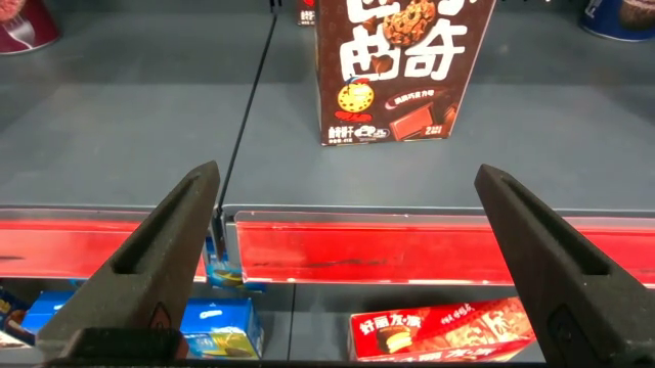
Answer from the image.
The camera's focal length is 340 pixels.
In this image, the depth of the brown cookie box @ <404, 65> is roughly 7.7 inches.
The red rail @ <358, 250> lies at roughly 7.8 inches from the camera.
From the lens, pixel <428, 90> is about 8.2 inches away.
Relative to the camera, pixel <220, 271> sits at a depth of 8.2 inches.
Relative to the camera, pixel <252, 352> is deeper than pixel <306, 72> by 6.4 inches.
